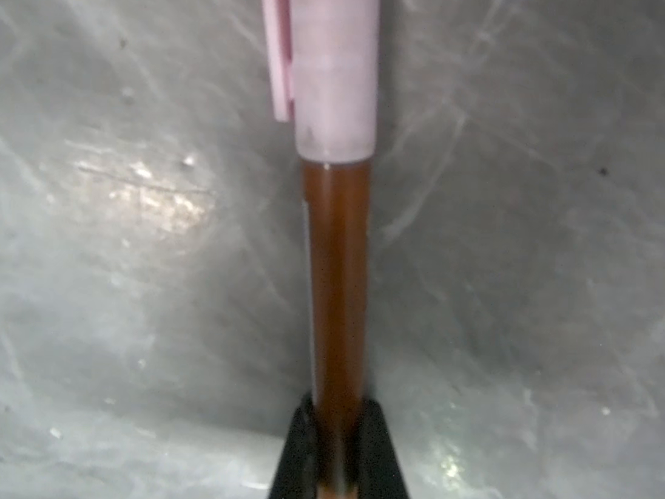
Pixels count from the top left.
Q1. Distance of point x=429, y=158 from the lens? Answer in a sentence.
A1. That's 7.5 centimeters.

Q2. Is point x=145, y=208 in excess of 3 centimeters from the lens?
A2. Yes

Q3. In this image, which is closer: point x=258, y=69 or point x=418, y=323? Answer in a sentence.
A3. That would be point x=258, y=69.

